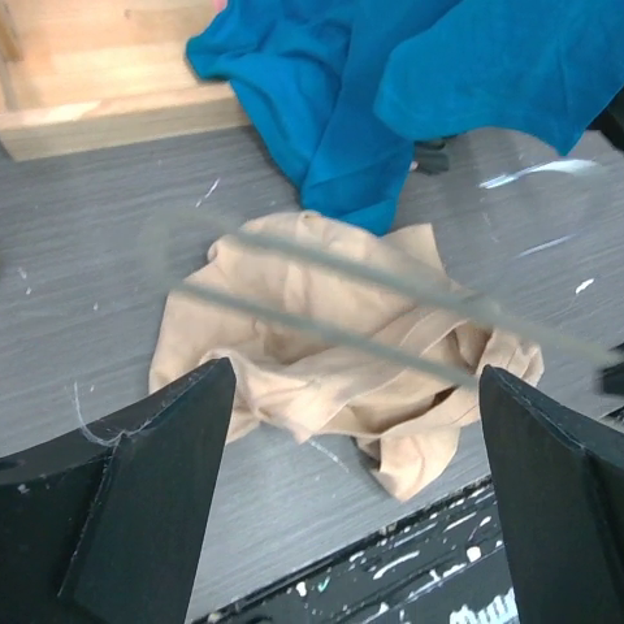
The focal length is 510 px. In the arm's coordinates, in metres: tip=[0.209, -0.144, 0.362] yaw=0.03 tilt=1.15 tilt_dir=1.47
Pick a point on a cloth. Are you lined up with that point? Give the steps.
Cloth: pixel (300, 384)
Where the gripper would land if lowered straight down: (267, 414)
Offset right in the image ≈ 0.021 m
Offset up in the image ≈ 0.020 m
Image right, in the arm's axes = (cos(yaw), sin(yaw)) = (cos(0.03), sin(0.03)) = (1.000, 0.030)
Image up, in the arm's axes = (-sin(yaw), cos(yaw)) = (-0.030, 1.000)
Move = offset right × image right + offset up × image up = 0.021 × (1.000, 0.030) + 0.020 × (-0.030, 1.000) = (0.020, 0.021) m
Target = tip + move = (0.209, -0.144) + (0.020, 0.021) = (0.229, -0.123) m
Length of the move = √(0.020² + 0.021²) = 0.029 m
Lined up (within 0.02 m)? 0.029 ≥ 0.02, so no
